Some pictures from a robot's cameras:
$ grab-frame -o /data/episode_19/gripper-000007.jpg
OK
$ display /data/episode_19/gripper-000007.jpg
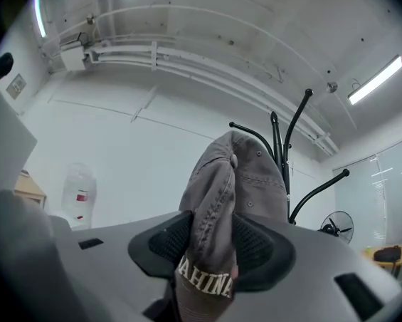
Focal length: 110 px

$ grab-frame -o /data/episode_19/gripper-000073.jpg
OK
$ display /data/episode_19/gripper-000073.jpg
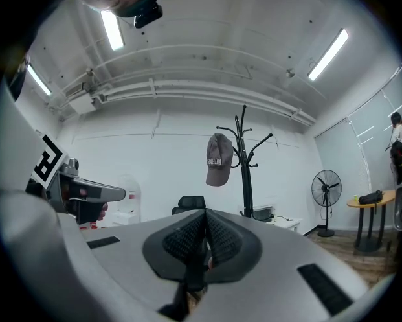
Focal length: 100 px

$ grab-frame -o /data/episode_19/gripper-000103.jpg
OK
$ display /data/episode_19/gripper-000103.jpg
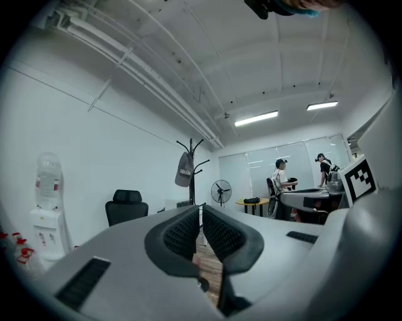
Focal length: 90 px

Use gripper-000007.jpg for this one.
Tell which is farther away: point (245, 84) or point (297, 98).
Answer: Point (297, 98).
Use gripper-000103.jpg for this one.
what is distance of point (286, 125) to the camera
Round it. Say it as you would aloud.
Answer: Nine feet.
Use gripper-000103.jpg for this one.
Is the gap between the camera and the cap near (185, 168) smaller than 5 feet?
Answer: Yes.
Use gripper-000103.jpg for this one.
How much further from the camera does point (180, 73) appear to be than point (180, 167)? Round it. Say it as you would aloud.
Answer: Four feet.
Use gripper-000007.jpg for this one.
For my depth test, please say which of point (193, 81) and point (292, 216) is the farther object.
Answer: Point (193, 81).
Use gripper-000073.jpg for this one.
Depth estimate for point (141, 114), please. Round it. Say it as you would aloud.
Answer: Six feet.
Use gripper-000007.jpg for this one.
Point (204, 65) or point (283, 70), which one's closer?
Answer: Point (204, 65).
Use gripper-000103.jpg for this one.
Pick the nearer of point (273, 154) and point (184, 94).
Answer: Point (184, 94).
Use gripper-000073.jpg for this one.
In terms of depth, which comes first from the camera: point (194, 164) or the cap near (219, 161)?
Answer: The cap near (219, 161).
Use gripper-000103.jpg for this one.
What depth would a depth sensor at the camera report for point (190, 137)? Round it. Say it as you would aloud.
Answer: Ten feet.
